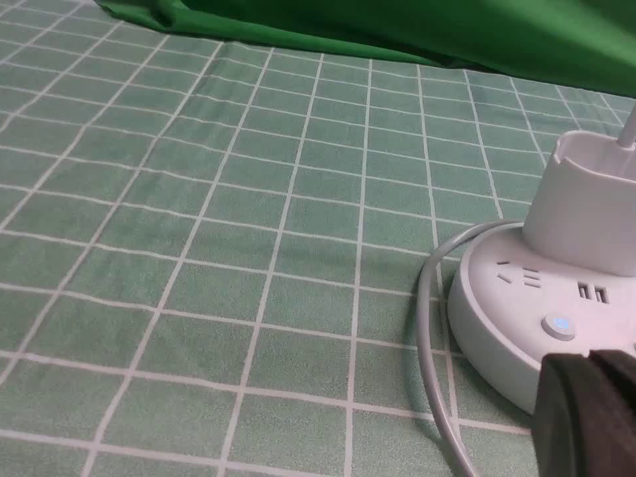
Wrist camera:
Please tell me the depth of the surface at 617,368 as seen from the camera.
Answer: Approximately 103 millimeters.
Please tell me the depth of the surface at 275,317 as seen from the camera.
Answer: Approximately 317 millimeters.
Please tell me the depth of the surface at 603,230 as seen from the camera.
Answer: Approximately 303 millimeters.
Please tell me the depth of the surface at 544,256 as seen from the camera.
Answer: Approximately 322 millimeters.
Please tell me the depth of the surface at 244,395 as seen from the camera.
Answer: Approximately 276 millimeters.
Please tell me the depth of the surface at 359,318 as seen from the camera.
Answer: Approximately 322 millimeters.
